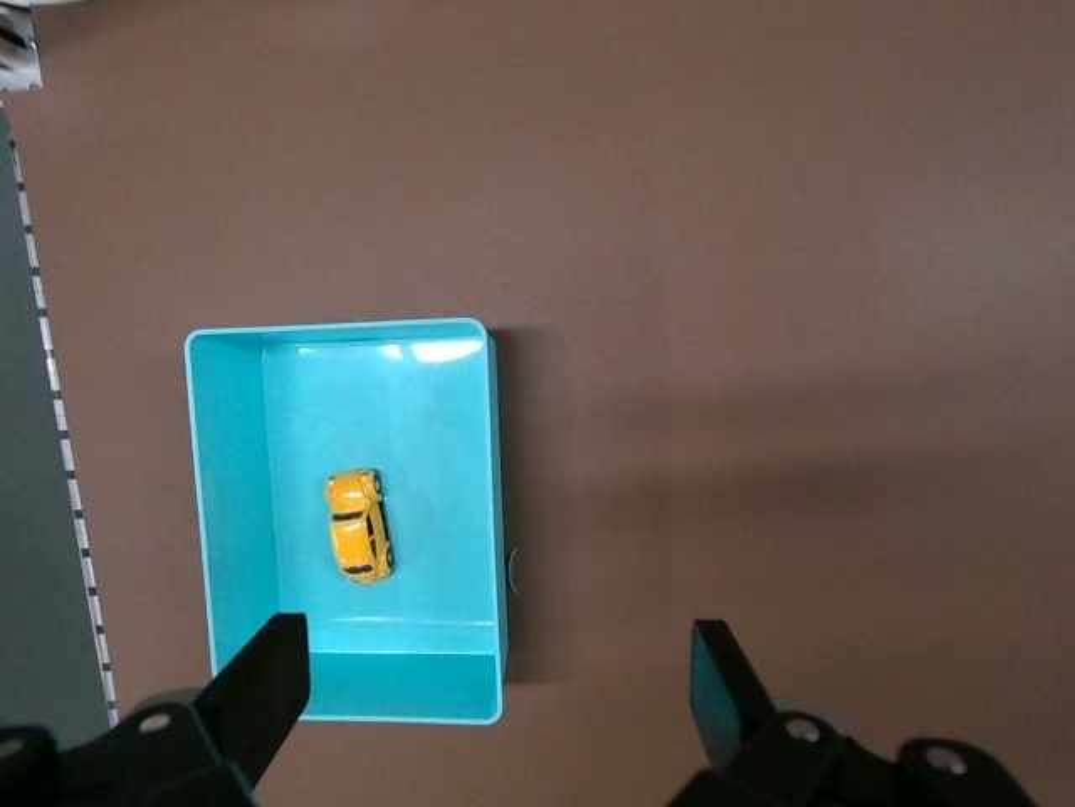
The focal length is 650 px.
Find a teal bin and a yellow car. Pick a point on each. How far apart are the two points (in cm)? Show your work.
Teal bin: at (296, 404), depth ≈ 61.1 cm
Yellow car: at (353, 491), depth ≈ 58.5 cm
Difference in the image plane ≈ 10.0 cm
Depth difference = 61.1 - 58.5 = 2.6 cm
Total distance = sqrt(difference in the image plane^2 + depth difference^2) = sqrt(10.0^2 + 2.6^2) = 10.3 cm
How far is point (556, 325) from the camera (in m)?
0.580
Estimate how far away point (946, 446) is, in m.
0.560
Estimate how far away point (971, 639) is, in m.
0.573
